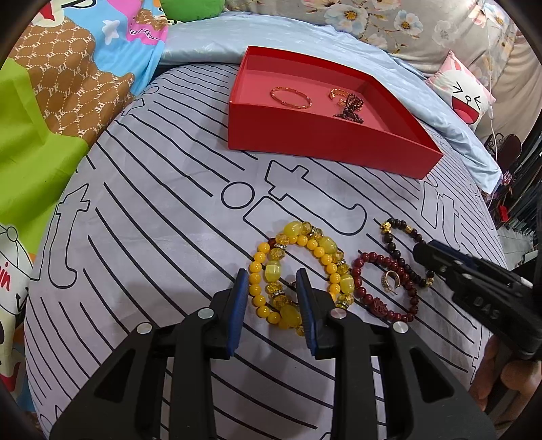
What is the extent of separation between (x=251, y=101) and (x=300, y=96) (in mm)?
79

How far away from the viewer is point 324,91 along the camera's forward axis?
289 mm

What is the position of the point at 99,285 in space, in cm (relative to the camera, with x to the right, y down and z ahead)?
(-11.5, 4.4, 9.9)

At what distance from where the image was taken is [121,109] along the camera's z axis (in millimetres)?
209

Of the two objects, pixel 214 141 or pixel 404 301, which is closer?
pixel 404 301

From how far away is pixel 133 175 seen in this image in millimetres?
146

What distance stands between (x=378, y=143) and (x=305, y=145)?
7.2 centimetres

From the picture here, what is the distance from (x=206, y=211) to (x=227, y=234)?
0.078 ft

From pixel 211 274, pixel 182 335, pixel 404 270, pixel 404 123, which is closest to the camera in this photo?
pixel 182 335

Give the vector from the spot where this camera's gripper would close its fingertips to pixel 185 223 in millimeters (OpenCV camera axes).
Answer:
(-59, -32, 5)

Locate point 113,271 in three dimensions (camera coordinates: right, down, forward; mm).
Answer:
(-105, 35, 107)

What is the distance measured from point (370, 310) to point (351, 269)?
35 mm

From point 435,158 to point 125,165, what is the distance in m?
0.324

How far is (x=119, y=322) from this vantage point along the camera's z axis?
92 mm

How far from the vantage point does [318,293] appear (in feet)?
0.302

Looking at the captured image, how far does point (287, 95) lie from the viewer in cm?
25.5

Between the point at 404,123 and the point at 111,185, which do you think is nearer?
the point at 111,185

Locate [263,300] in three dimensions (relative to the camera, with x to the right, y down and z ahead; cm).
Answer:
(-0.5, 4.9, 11.9)

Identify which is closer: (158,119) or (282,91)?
(158,119)

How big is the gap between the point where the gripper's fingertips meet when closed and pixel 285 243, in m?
0.023

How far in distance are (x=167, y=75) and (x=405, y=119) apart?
381 mm

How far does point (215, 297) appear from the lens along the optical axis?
0.288ft

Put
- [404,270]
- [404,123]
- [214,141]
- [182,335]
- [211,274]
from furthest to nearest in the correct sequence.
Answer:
[404,123]
[214,141]
[404,270]
[211,274]
[182,335]

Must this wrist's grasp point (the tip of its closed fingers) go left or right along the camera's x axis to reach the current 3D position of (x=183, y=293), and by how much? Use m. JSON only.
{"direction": "left", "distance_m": 0.053}

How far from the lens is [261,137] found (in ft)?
0.549

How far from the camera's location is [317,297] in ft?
0.295

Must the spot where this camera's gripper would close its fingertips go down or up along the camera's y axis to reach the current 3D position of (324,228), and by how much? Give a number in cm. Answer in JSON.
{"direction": "up", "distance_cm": 2.8}
